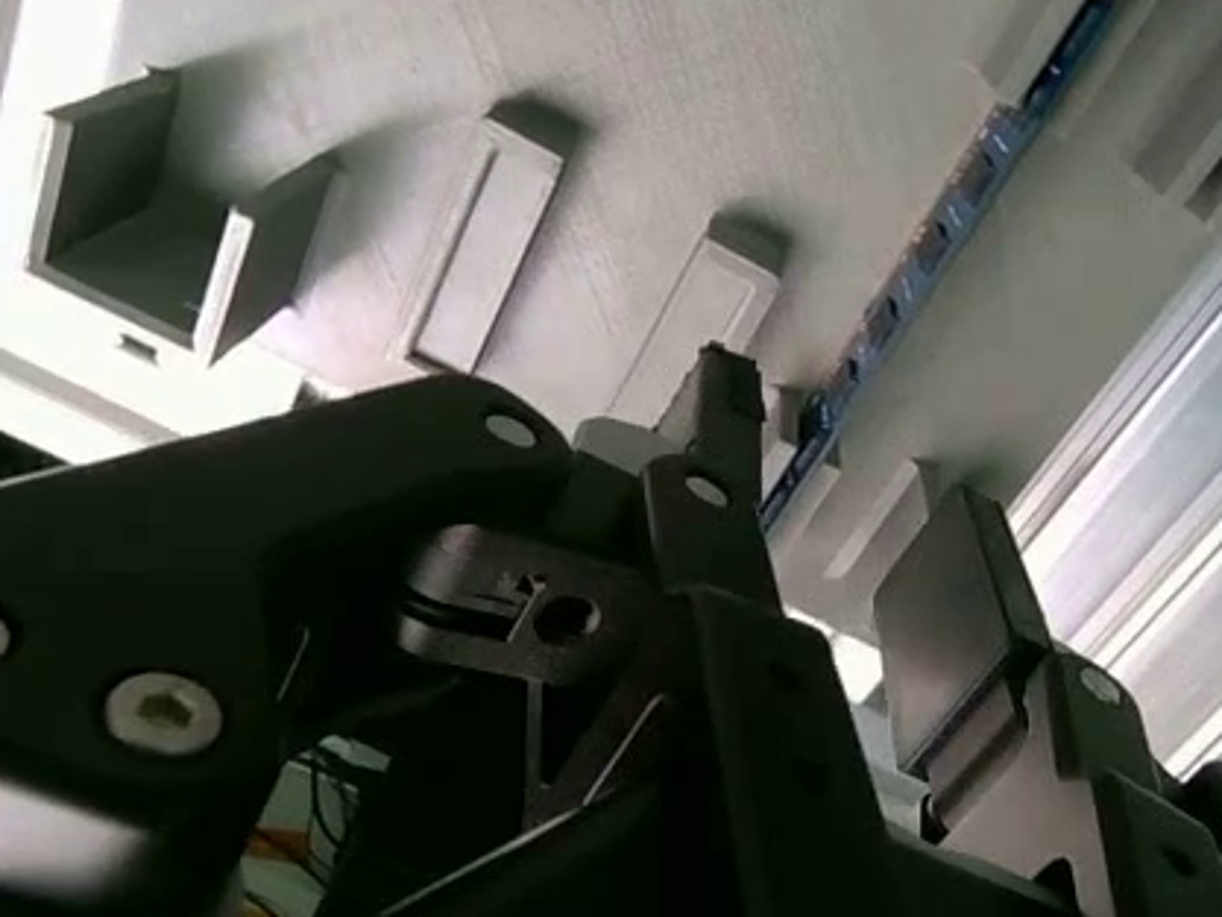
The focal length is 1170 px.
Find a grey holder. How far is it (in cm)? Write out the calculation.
Position in the image: (174, 262)
Edge pixels: (49, 146), (301, 277)
Span in the image = √((301 − 49)² + (277 − 146)²) = 284 px
Real span ≈ 5.0 cm
Depth = focal length × real span ÷ span in the image = 1170 × 5.0 ÷ 284 = 20.6 cm
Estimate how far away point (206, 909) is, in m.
0.071
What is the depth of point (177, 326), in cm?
21.3
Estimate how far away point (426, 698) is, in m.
0.106
